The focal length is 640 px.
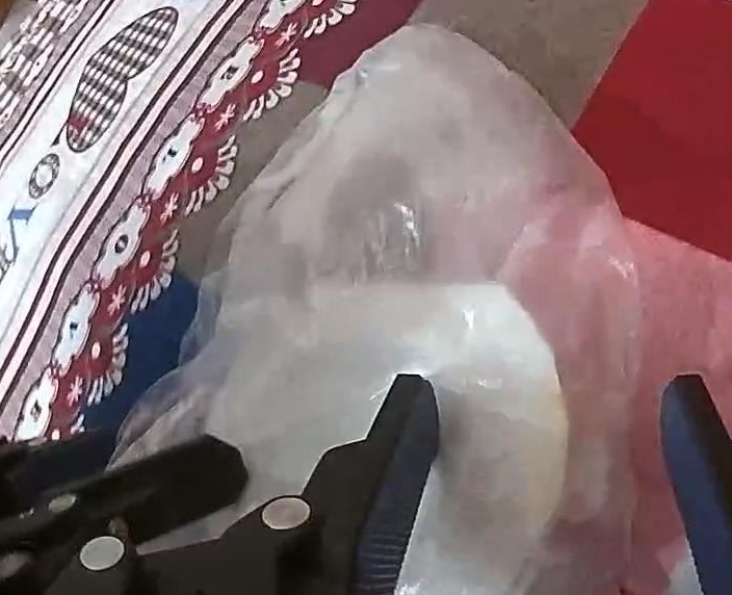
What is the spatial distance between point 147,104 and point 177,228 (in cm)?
7.9

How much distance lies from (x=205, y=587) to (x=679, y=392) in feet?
0.269

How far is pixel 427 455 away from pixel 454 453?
1.0 cm

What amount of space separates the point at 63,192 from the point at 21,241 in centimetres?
3.7

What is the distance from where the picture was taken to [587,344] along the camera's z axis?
0.446 feet

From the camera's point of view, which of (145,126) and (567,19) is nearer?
(567,19)

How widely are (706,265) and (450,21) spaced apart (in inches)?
4.64

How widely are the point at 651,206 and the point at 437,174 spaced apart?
0.058 meters

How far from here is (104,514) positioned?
0.424 ft

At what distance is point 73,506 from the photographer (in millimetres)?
127

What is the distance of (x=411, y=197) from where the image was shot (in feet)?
0.564

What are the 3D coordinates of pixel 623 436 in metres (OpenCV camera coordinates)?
(0.055, 0.032, 0.130)

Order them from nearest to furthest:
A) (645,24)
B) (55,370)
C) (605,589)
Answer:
1. (605,589)
2. (645,24)
3. (55,370)

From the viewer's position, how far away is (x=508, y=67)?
177 mm

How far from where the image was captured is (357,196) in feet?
0.591

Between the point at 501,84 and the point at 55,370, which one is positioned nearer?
the point at 501,84

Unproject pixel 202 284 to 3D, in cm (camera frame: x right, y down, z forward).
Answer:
(-5.5, -0.3, 21.0)

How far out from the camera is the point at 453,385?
0.135 meters

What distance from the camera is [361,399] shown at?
0.496 ft

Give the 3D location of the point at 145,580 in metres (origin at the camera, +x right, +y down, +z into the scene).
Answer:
(-0.033, 0.039, 0.080)

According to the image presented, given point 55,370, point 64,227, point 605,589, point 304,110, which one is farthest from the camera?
point 64,227

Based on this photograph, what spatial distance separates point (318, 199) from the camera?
0.186 meters

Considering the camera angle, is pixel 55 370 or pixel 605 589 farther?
pixel 55 370
